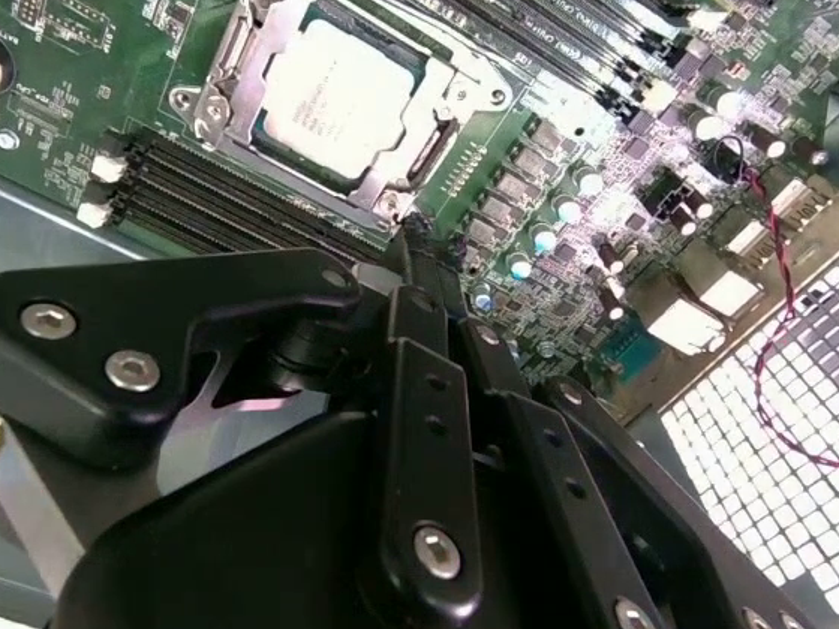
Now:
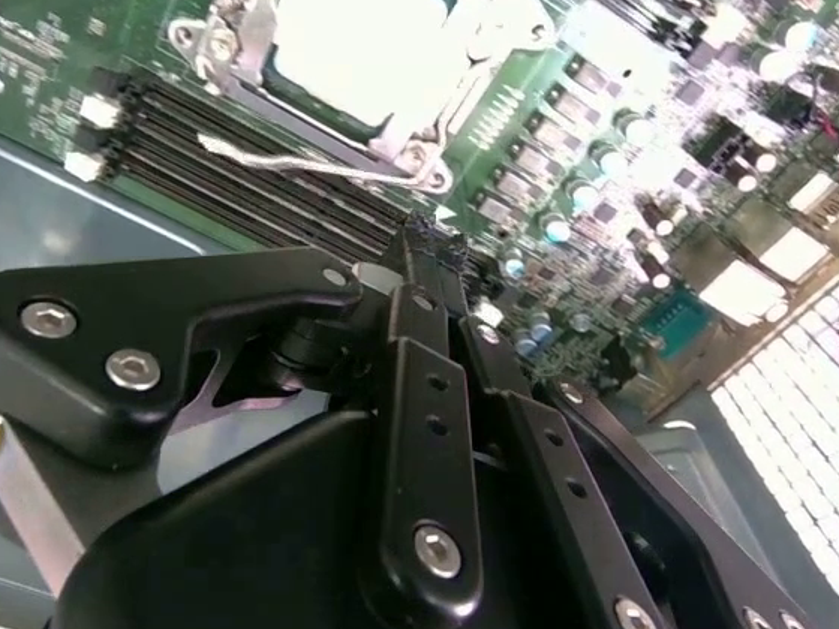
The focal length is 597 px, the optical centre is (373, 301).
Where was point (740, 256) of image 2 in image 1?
[683, 294]
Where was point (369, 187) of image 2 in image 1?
[350, 231]
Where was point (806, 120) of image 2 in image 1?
[736, 176]
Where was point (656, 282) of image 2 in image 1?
[612, 314]
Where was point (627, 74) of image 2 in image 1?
[579, 132]
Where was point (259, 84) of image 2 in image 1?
[250, 142]
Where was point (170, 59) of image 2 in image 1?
[169, 119]
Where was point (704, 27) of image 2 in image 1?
[642, 97]
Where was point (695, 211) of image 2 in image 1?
[646, 251]
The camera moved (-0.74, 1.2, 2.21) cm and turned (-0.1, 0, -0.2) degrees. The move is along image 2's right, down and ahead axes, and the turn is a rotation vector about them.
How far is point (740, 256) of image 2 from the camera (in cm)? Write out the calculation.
Match in image 1: (683, 294)
Lens distortion: small
With the camera's turn undone = (683, 294) rotated by (0.1, 0, 0.2) degrees = (683, 294)
Disparity in x = 683 - 740 = -57 px
Pixels from centre = 683 - 373 = 310 px
Depth = (focal length · move right - pixels from centre · move ahead) / disparity = (597 · (-0.74) - 310 · 2.21) / (-57) = (-441.78 - 685.1) / (-57) = -1126.88 / (-57) = 19.8 cm
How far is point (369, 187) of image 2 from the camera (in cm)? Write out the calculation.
Match in image 1: (350, 231)
Lens distortion: small
With the camera's turn undone = (350, 231) rotated by (0.1, 0, 0.2) degrees = (350, 230)
Disparity in y = 230 - 187 = 43 px
Pixels from centre = 230 - 301 = -71 px
Depth = (focal length · move down - pixels from centre · move ahead) / disparity = (597 · 1.2 - (-71) · 2.21) / 43 = (716.4 - (-156.91)) / 43 = 873.31 / 43 = 20.3 cm
